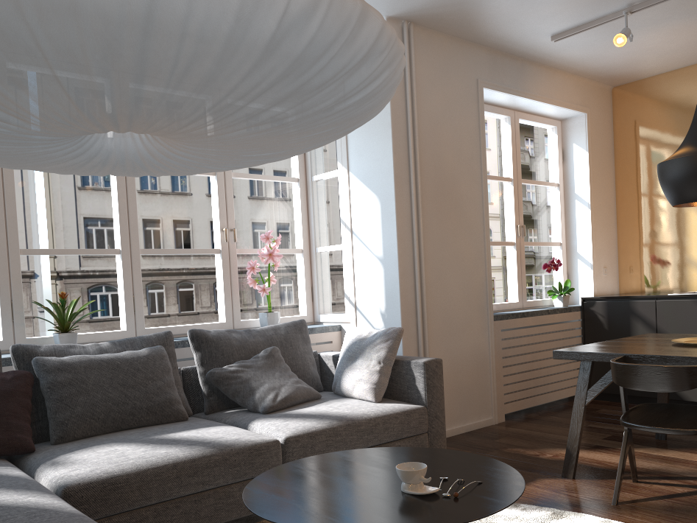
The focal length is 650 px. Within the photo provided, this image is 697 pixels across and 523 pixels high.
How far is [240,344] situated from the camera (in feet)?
12.4

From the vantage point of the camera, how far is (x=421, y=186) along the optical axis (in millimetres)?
4422

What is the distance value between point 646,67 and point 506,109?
1.27 m

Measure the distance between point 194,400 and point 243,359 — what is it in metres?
0.36

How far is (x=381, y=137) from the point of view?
14.3 ft

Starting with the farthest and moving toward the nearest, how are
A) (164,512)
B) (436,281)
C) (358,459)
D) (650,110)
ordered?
(650,110) > (436,281) > (164,512) > (358,459)

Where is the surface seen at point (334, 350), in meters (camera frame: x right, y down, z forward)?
(-0.10, 0.64, 4.65)

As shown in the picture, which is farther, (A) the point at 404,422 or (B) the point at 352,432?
(A) the point at 404,422

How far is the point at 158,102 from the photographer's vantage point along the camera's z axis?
1.34m

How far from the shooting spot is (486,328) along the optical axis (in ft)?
15.7

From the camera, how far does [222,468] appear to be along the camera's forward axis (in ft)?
8.84

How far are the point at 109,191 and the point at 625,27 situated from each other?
51.9 m

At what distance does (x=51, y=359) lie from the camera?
3077 millimetres

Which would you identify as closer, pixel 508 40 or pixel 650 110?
pixel 508 40

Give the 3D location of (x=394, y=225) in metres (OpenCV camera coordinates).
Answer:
(0.30, -0.23, 4.26)

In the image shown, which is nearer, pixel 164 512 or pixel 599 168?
pixel 164 512

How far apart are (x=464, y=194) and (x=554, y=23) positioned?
128 centimetres

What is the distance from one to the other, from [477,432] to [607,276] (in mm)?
2285

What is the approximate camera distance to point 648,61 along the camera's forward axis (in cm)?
543

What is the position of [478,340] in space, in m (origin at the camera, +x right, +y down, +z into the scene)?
(0.94, 0.58, 4.70)

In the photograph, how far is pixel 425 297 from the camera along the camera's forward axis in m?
4.33

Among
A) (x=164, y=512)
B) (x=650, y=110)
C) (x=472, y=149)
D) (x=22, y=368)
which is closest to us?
(x=164, y=512)

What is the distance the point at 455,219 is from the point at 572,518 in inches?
93.0
